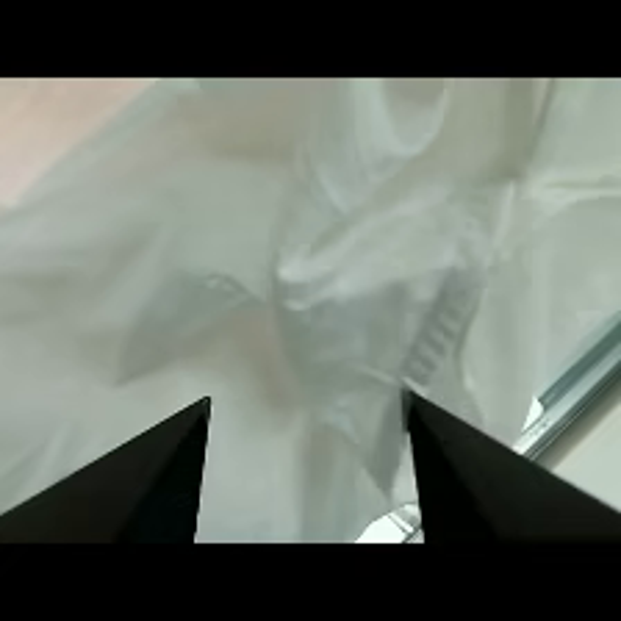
Prompt: Please tell me the depth of the point at <48, 156> as seen from the camera. Give it in centimeters. Leave out the unit.
Response: 24.9

Prompt: Okay, the point at <589, 367> versus the point at <84, 306>: which one's closer to the camera?
Response: point at <84, 306>

Prompt: Kindly provide the distance between the point at <589, 367> and the point at <48, 156>. Give it in centimeters. Leave out the unit.
Response: 27.2

Prompt: In terms of distance to the camera, which is greater: the point at <34, 156> or the point at <608, 364>?
Response: point at <608, 364>

